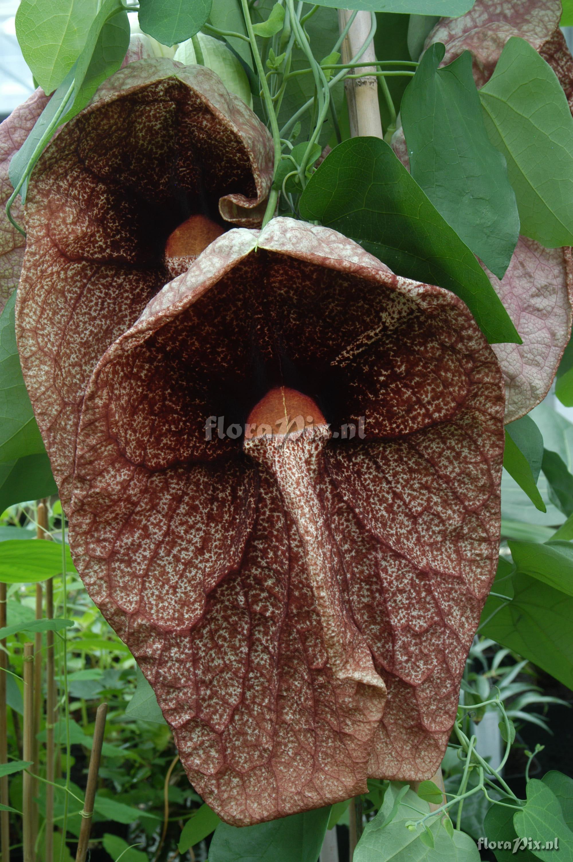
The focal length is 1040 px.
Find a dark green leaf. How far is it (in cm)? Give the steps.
Position in the image: (459, 158)
Opposite edges: (425, 54), (500, 278)
Apparent span = √((500 − 425)² + (278 − 54)²) = 236 px
Actual span ≈ 11.3 cm
Depth = focal length × actual span / apparent span = 1040 × 11.3 / 236 = 49.8 cm
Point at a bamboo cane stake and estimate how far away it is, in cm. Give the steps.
Position in the image: (361, 84)
Opposite edges: (351, 12), (366, 133)
Apparent span = √((366 − 351)² + (133 − 12)²) = 122 px
Actual span ≈ 6.4 cm
Depth = focal length × actual span / apparent span = 1040 × 6.4 / 122 = 54.6 cm
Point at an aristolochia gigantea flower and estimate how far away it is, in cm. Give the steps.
Position in the image: (276, 508)
Opposite edges: (209, 249), (358, 792)
Apparent span = √((358 − 209)² + (792 − 249)²) = 563 px
Actual span ≈ 25.6 cm
Depth = focal length × actual span / apparent span = 1040 × 25.6 / 563 = 47.3 cm
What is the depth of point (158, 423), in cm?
47.4
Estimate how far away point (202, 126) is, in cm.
50.5
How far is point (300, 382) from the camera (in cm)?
49.1
